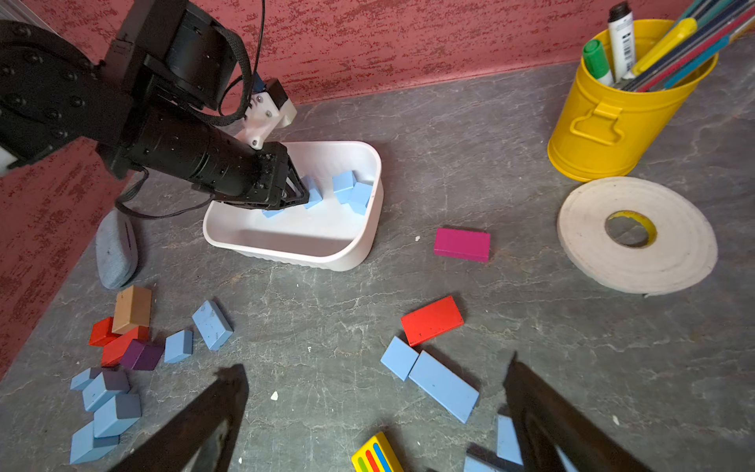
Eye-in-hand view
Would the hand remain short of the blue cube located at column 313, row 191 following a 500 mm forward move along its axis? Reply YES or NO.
NO
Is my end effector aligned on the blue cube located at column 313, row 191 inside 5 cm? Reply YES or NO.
NO
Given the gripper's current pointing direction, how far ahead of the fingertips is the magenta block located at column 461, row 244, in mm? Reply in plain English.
The remaining forward travel before the fingers are even with the magenta block located at column 461, row 244 is 206 mm.
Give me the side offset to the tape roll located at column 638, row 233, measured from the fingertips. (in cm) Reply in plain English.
Taken left-right from the claw, the tape roll located at column 638, row 233 is located 27.4 cm right.
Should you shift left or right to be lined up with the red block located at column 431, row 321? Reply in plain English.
To grasp the red block located at column 431, row 321, the jaws have to slide right.
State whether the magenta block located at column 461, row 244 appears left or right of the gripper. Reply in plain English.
With the gripper as reference, the magenta block located at column 461, row 244 sits to the right.
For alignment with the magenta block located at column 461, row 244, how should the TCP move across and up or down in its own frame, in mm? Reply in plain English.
Aligning the claw with the magenta block located at column 461, row 244 in the gripper frame takes 100 mm right and 62 mm down.
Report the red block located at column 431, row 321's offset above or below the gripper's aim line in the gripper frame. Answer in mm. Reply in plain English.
The gripper's vertical error to the red block located at column 431, row 321, expressed in its own frame, is 115 mm down.
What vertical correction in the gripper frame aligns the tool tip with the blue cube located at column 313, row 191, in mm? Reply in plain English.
The up/down offset of the blue cube located at column 313, row 191 from the tool axis, in the tool frame, is 38 mm down.
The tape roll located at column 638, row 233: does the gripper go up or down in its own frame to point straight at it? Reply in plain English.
For pointing at the tape roll located at column 638, row 233, the required vertical shift in the gripper's own frame is down.
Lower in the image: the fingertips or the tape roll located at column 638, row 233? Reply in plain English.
In the image, the fingertips appear lower than the tape roll located at column 638, row 233.
